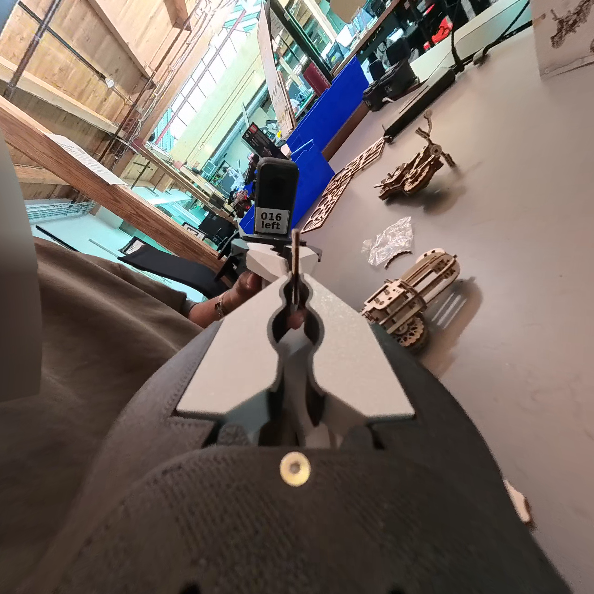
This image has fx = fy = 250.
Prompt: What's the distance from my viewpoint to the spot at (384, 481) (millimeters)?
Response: 48 millimeters

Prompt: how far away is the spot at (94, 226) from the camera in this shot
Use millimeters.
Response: 4893 millimeters

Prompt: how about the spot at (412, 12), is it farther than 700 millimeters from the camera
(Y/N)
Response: Y

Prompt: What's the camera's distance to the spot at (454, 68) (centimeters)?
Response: 42.5 centimeters

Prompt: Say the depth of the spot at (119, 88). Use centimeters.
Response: 428.5 centimeters

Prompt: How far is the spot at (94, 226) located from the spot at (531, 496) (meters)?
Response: 6.456 meters

